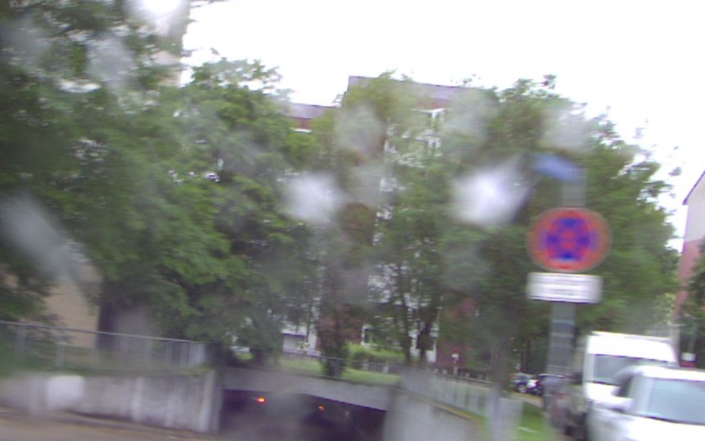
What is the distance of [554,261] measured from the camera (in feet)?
26.9

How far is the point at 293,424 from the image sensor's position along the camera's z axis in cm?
4569

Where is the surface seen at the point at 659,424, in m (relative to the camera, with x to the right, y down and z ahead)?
(2.99, 1.95, 8.42)

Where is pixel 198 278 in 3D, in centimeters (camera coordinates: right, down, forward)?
(-510, 180, 2659)

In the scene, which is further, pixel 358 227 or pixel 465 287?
pixel 358 227

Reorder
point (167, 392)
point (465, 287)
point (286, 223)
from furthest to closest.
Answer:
point (286, 223), point (465, 287), point (167, 392)

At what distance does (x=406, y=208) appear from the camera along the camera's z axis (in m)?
31.4

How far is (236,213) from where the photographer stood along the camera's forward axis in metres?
27.5

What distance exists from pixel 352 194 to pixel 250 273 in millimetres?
6248

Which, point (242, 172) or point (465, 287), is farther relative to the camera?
point (242, 172)

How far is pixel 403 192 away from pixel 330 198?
4201 millimetres

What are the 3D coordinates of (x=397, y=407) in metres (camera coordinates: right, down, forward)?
(1.69, 6.87, 31.21)

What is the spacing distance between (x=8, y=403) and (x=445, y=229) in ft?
54.5

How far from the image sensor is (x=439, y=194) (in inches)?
1095

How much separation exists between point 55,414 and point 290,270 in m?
16.6

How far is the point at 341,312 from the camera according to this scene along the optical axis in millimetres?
32424

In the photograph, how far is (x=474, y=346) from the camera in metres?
24.9

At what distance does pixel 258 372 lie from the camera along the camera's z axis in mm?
33571

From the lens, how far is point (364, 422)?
135 feet

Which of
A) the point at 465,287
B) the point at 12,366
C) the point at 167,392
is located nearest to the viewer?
the point at 12,366

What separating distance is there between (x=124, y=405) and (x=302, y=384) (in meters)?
16.5

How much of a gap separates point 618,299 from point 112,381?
13.3m

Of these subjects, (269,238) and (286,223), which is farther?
(286,223)
